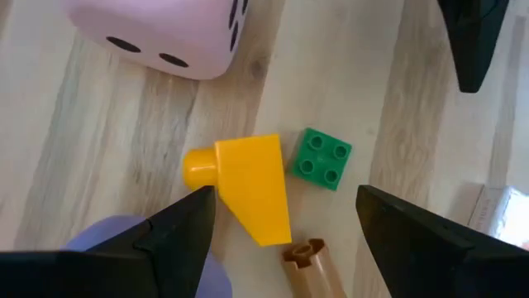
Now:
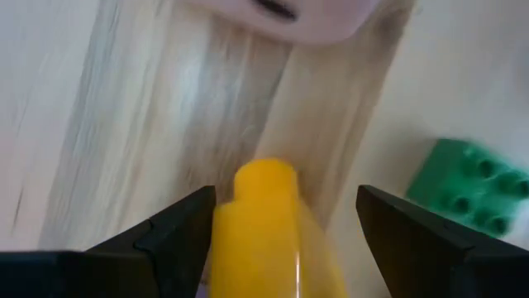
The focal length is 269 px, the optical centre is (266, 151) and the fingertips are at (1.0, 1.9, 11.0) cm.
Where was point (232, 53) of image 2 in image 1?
[160, 89]
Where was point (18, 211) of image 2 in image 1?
[0, 220]
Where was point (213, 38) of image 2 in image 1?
[147, 82]
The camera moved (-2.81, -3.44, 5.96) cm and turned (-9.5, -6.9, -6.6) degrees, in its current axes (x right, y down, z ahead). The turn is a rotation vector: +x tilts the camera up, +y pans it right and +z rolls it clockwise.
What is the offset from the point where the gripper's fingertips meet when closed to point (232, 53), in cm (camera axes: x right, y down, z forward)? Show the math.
Match in image 1: (160, 89)
Lens distortion: small
Without the rotation = (160, 89) rotated by (9.5, 6.9, 6.6) degrees = (201, 33)
Parallax in x = 201 − 232 = -31 px
Pixels from centre = 201 − 266 = -65 px
Depth = (focal length × move right − pixels from centre × move ahead) ÷ parallax = (269 × (-2.81) − (-65) × 5.96) ÷ (-31) = (-755.89 − (-387.4)) ÷ (-31) = -368.49 ÷ (-31) = 11.9 cm
Right of the camera = (x − centre x) × depth ÷ focal length = (232 − 266) × 11.9 ÷ 269 = -1.5 cm
Down from the camera = (y − centre y) × depth ÷ focal length = (53 − 151) × 11.9 ÷ 269 = -4.3 cm
Offset = (right, down, depth) − fingertips = (-1.5, -4.3, 11.9) − (1.0, 1.9, 11.0) = (-2.5, -6.2, 0.9) cm
Between the fingers? no
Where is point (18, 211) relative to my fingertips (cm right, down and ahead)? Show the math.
Match in image 1: (0, 220)
Lens distortion: small
Without the rotation = (0, 220) rotated by (9.5, 6.9, 6.6) degrees = (58, 144)
Parallax in y = 144 − 211 = -67 px
Pixels from centre = 144 − 151 = -7 px
Depth = (focal length × move down − pixels from centre × move ahead) ÷ parallax = (269 × (-3.44) − (-7) × 5.96) ÷ (-67) = (-925.36 − (-41.72)) ÷ (-67) = -883.64 ÷ (-67) = 13.2 cm
Right of the camera ≈ -12.4 cm
Down from the camera ≈ 3.0 cm
Offset = (right, down, depth) − fingertips = (-12.4, 3.0, 13.2) − (1.0, 1.9, 11.0) = (-13.4, 1.1, 2.2) cm
Between the fingers? no
